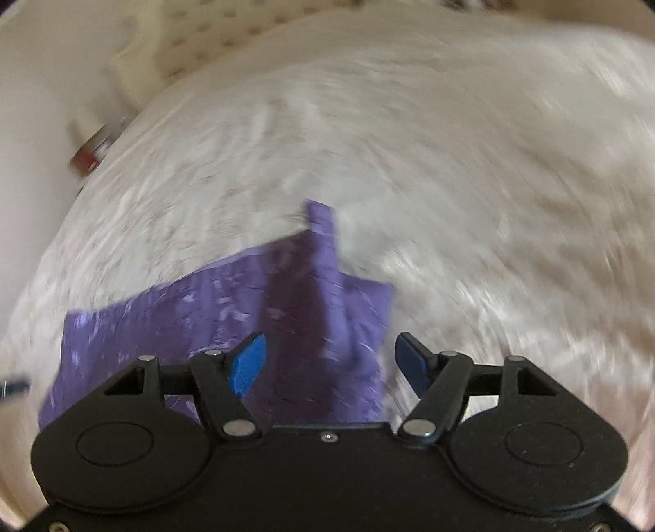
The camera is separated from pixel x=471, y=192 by 27.4 cm.
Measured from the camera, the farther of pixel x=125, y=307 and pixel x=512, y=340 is pixel x=125, y=307.
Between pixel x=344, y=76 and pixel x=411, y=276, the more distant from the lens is pixel x=344, y=76.
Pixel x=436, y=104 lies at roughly 38.6 cm from the camera.
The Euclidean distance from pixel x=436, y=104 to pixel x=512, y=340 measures 36.6 cm.
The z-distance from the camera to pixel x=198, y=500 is 3.7 cm.
